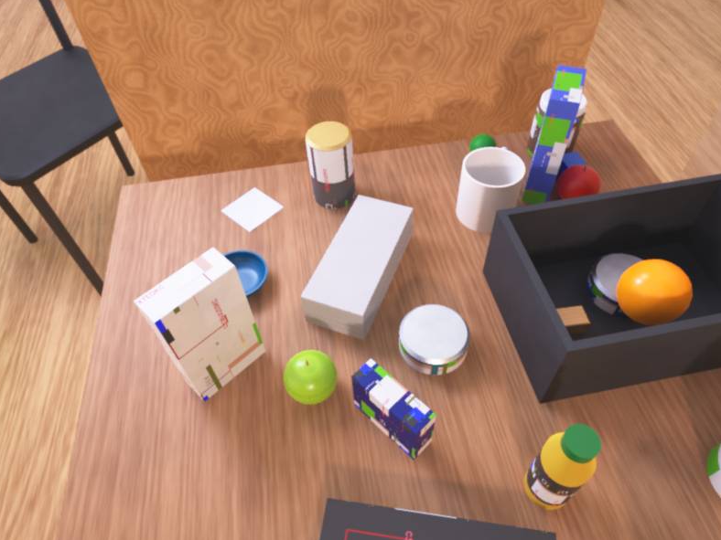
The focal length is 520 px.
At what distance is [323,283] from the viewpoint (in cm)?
65.3

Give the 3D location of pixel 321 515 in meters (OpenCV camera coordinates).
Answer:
(-0.040, 0.253, 0.535)

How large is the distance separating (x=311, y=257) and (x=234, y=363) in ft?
0.665

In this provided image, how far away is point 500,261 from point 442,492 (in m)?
0.279

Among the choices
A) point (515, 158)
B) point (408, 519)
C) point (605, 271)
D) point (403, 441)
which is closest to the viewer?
point (408, 519)

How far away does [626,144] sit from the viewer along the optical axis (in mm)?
886

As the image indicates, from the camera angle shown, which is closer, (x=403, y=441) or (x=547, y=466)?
(x=547, y=466)

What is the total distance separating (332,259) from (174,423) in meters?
0.274

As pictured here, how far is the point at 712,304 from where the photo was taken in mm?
674

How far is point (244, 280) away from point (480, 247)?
34.1cm

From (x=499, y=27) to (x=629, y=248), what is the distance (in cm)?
46.3

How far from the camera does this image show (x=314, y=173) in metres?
0.766

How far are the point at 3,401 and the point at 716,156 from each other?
1682 millimetres

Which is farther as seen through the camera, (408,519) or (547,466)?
(408,519)

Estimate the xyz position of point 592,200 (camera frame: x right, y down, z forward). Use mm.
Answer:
(283, -85, 637)

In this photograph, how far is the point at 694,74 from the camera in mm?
2068

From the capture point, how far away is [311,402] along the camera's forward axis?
586 mm

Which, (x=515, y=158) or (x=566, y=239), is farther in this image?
(x=515, y=158)

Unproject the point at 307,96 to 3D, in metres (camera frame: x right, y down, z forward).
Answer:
(-0.098, -0.323, 0.967)

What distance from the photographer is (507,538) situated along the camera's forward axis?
49.4 centimetres

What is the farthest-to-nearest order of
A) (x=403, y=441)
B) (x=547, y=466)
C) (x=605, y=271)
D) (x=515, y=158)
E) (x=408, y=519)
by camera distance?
(x=515, y=158) > (x=605, y=271) > (x=403, y=441) > (x=408, y=519) > (x=547, y=466)

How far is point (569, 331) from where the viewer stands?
2.124 ft

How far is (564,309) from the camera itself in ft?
2.139
